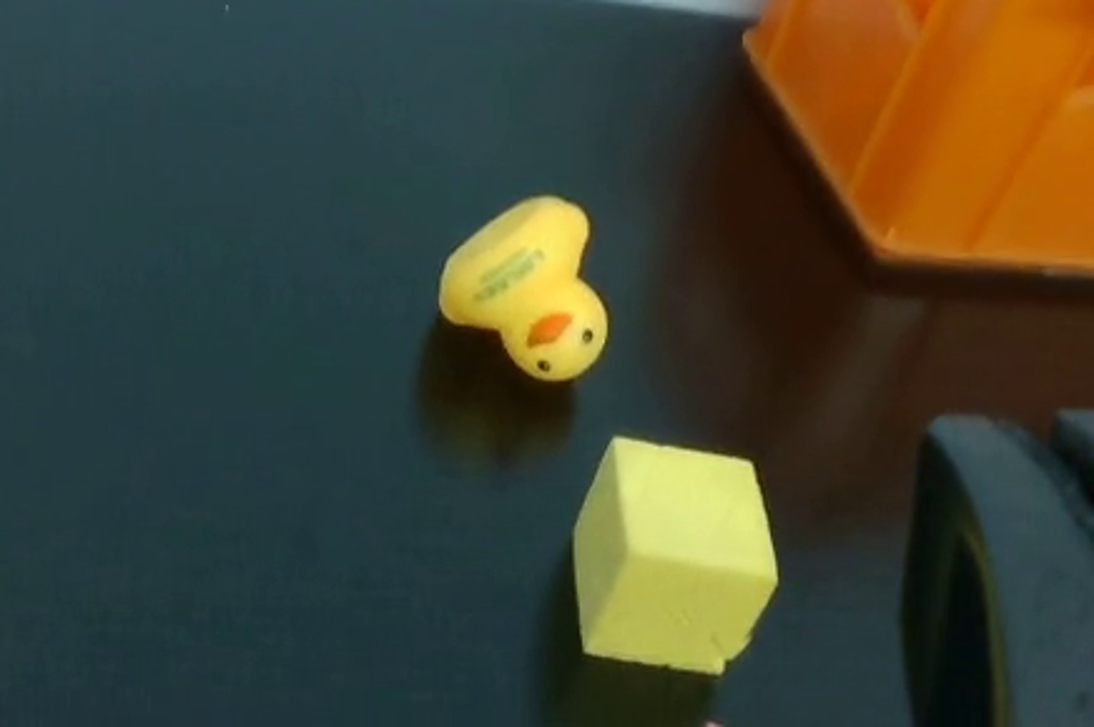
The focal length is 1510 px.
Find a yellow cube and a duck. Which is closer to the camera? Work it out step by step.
Yellow cube: at (671, 532), depth ≈ 35.4 cm
Duck: at (510, 282), depth ≈ 42.4 cm
Comparison: 35.4 < 42.4
Answer: yellow cube
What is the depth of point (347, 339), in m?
0.44
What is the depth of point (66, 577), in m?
0.35
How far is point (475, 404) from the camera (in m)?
0.43
